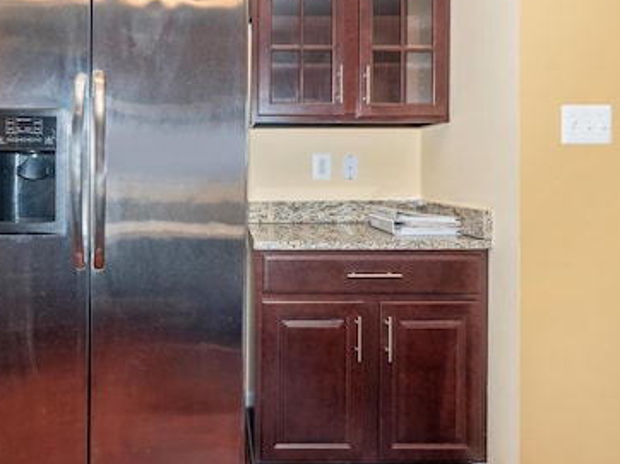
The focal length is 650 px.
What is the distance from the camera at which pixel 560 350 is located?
230 centimetres

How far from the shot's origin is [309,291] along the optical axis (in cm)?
245

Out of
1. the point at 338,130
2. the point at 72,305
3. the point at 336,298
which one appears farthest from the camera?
the point at 338,130

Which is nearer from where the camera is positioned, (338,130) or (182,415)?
(182,415)

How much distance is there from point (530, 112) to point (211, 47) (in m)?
1.06

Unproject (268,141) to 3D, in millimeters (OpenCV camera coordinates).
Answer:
(-207, -440, 3117)

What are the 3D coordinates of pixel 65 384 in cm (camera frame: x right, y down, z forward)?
(-79, 49, 204)

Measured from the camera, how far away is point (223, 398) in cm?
213

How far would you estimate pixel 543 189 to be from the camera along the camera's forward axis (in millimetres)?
2238

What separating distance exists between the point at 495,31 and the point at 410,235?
0.80 m

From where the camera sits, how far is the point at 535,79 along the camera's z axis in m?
2.21

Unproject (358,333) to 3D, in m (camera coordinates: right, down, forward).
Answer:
(0.17, 0.37, 2.47)

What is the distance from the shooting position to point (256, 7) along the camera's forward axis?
2713 mm

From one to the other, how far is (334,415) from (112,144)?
1286 millimetres

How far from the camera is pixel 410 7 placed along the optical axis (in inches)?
111

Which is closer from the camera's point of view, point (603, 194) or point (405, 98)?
point (603, 194)

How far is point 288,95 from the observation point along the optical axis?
110 inches

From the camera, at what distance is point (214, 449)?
84.0 inches

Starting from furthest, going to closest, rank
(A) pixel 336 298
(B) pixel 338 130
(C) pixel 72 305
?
(B) pixel 338 130 > (A) pixel 336 298 > (C) pixel 72 305

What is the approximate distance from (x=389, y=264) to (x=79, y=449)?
1261mm

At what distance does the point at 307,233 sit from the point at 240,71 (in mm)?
885

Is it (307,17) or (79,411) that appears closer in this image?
(79,411)

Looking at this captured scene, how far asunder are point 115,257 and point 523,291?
1339 millimetres
